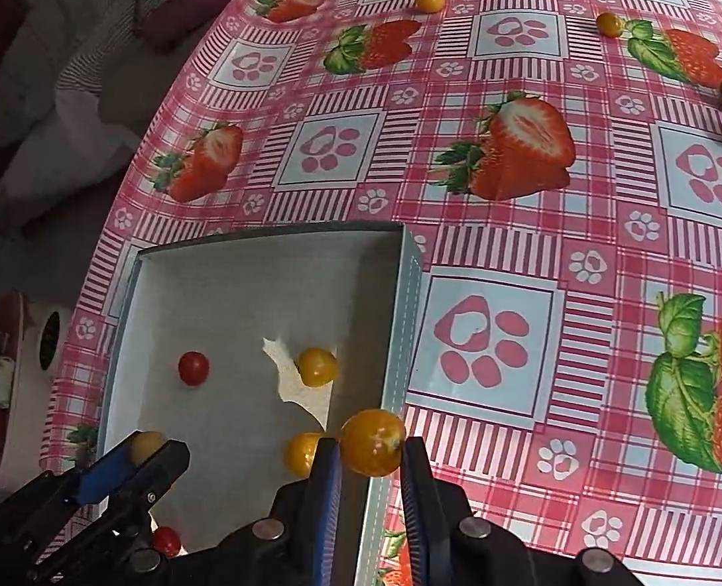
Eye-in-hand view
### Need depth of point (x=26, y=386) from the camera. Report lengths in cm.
Roughly 92 cm

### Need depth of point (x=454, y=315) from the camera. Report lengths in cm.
Roughly 20 cm

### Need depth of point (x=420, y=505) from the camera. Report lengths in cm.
Roughly 8 cm

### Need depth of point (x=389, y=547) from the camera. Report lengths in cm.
Roughly 17 cm

